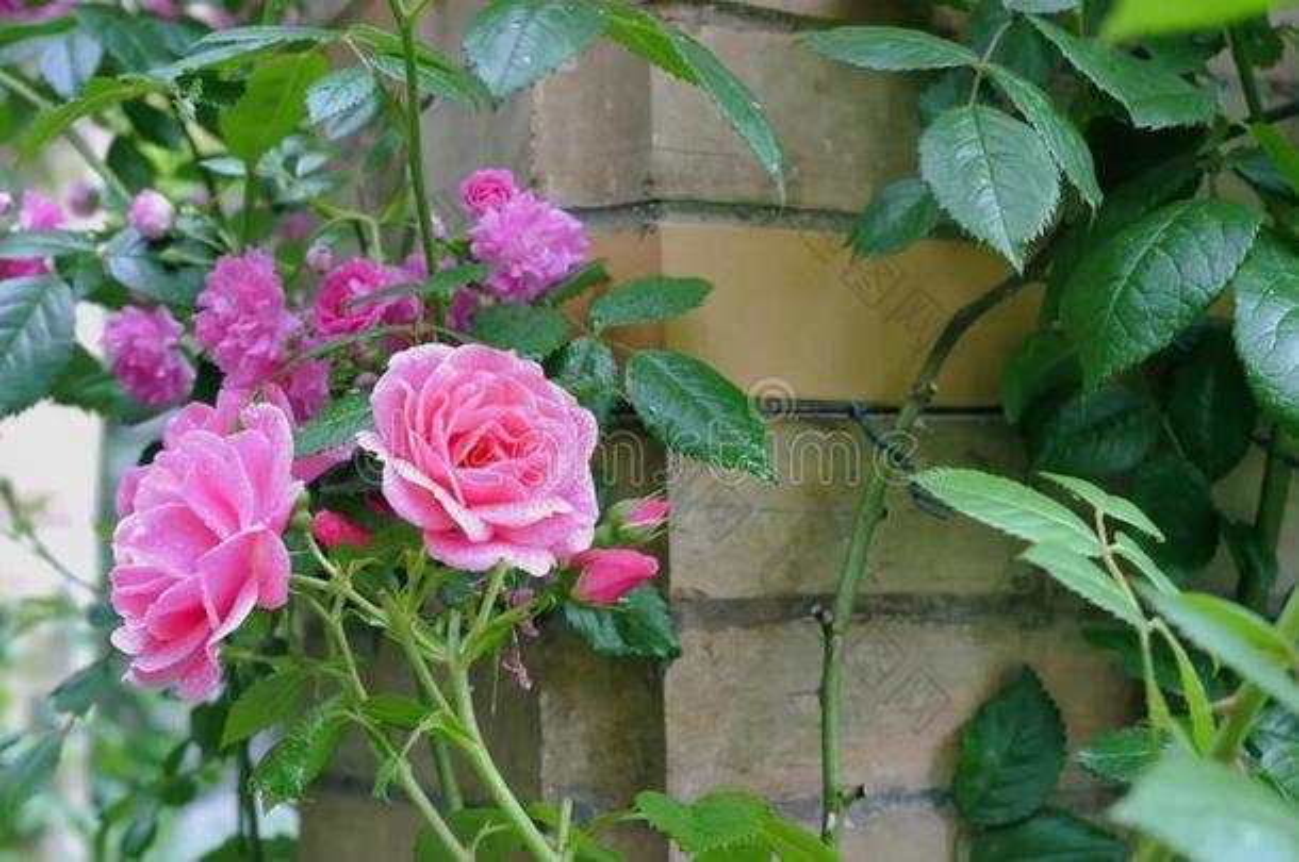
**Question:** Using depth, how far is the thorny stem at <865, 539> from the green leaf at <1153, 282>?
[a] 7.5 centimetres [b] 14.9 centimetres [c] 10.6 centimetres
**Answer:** b

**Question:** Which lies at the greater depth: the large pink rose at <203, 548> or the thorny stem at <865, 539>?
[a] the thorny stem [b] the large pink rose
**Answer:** a

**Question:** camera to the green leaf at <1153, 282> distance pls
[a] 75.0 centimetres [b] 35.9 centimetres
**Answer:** a

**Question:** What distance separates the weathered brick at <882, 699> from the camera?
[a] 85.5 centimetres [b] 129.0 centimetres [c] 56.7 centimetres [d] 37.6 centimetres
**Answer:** a

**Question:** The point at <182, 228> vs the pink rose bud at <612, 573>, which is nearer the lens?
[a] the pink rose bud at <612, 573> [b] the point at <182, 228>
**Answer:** a

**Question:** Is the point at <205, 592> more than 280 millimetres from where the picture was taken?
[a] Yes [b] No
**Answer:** a

